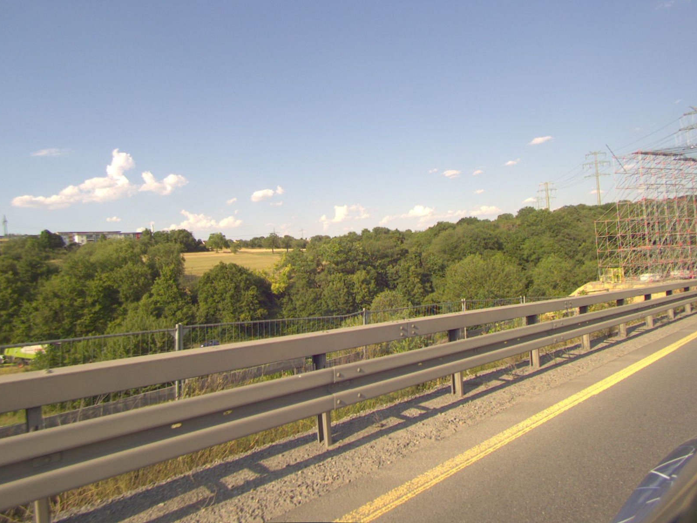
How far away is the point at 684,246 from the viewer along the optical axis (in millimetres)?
61333

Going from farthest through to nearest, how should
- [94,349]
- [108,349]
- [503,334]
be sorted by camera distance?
[94,349] > [108,349] > [503,334]

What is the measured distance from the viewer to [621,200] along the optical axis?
6012 cm

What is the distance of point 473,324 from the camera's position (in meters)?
59.0

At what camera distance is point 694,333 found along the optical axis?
9.13 meters

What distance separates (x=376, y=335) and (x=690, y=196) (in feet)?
155

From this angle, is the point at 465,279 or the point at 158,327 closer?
the point at 158,327

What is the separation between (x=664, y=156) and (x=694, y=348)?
65098 mm

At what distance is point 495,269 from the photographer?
61.3 metres

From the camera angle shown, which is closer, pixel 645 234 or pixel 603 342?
pixel 603 342

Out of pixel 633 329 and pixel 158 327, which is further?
pixel 158 327

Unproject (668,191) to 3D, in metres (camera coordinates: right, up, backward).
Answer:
(41.87, 8.92, -60.05)

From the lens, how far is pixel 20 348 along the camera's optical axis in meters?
70.5

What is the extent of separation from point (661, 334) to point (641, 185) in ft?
212

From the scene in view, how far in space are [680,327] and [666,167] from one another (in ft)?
205

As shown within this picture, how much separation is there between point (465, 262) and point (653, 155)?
29.4 meters

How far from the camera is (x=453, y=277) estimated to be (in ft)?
210

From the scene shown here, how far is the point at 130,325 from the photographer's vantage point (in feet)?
145

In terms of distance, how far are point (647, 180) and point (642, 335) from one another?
5895 centimetres

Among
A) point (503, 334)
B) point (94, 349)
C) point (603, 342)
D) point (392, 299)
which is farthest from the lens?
point (392, 299)

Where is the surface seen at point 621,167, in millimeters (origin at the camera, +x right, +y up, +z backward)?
(35786, 11981, -59678)

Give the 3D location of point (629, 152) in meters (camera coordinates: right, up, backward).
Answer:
(36.23, 13.57, -58.75)

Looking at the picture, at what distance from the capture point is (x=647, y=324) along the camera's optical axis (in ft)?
34.4
